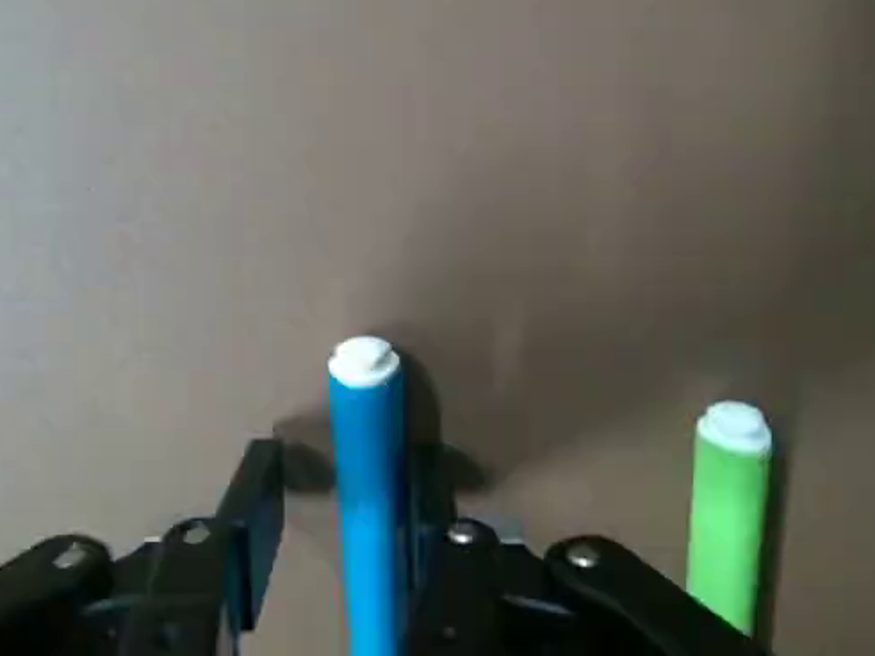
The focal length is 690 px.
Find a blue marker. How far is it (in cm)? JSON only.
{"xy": [367, 476], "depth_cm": 14.6}
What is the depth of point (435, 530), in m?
0.112
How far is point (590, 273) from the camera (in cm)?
14.7
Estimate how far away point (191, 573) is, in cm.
9.7
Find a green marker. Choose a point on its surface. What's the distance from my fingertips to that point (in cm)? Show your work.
Where the fingertips would meet: pixel (351, 473), depth ≈ 15.6 cm
Green marker: pixel (733, 514), depth ≈ 15.1 cm
Forward = object depth - fingertip depth = 15.1 - 15.6 = -0.5 cm
Right of the fingertips ≈ 8.4 cm
Down from the fingertips ≈ 0.8 cm
Distance = sqrt(forward^2 + right^2 + down^2) = sqrt((-0.5)^2 + 8.4^2 + 0.8^2) = 8.5 cm
